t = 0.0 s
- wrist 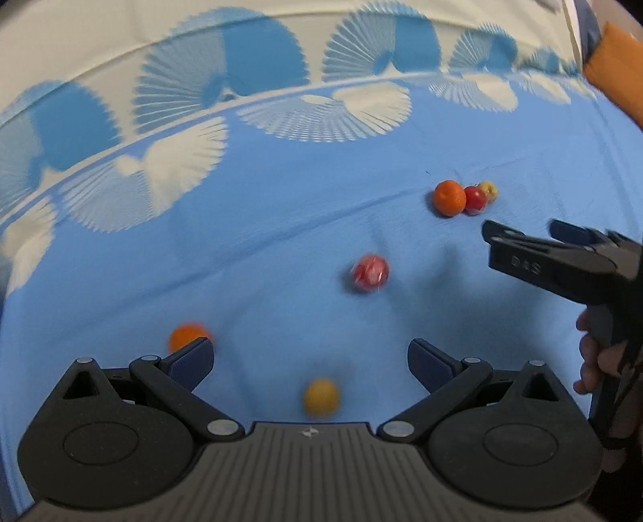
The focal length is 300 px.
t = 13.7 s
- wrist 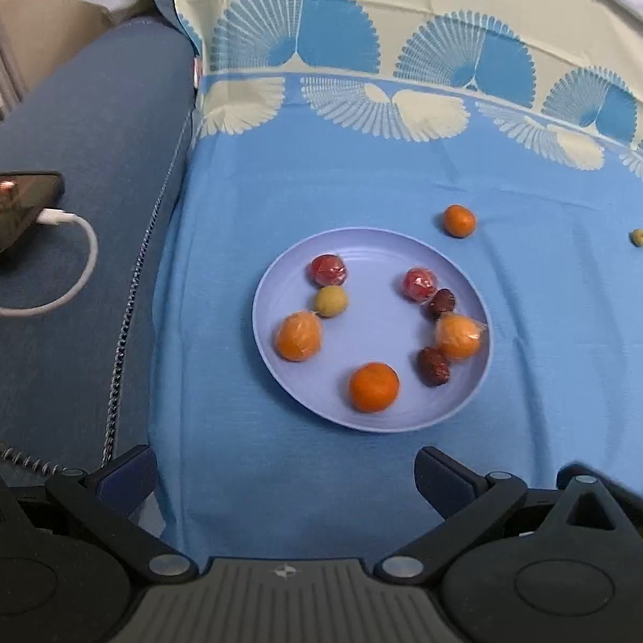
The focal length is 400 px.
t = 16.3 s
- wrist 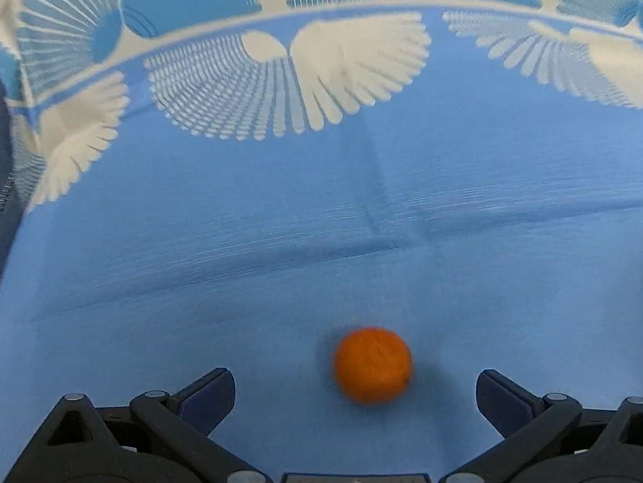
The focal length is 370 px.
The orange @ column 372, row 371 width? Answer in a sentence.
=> The width across the orange @ column 372, row 371 works out to 0.038m.
